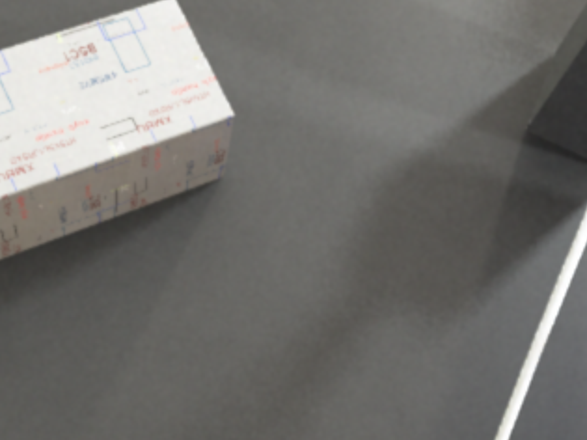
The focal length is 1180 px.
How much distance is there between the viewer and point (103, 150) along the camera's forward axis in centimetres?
58.8

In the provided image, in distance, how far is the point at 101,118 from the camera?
59.5 centimetres

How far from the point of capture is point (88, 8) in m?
0.702

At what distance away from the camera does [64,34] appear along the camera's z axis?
0.610 metres

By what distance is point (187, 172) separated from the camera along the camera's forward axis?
0.644 meters

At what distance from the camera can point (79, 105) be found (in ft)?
1.954

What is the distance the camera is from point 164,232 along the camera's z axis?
655 millimetres

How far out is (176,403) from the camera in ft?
2.029
